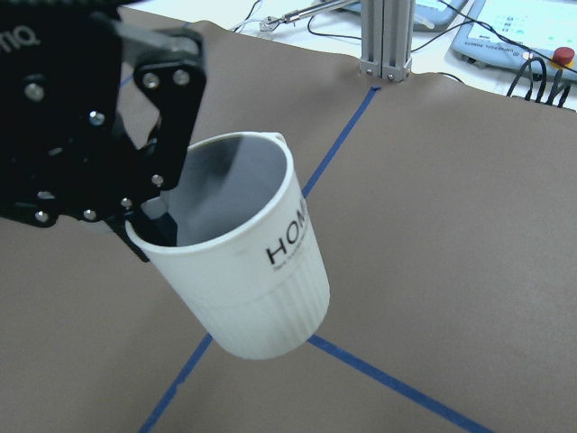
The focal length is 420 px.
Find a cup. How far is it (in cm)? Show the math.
Pixel: (245, 266)
Endpoints: (182, 298), (302, 197)
Size in pixels = sqrt((302 - 182)^2 + (298 - 197)^2) = 157 px
Actual size: about 7.8 cm
Distance = focal length * actual size / size in pixels = 420 * 7.8 / 157 = 20.9 cm
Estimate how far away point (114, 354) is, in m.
0.433
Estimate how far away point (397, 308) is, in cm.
41.3
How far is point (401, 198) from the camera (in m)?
0.485
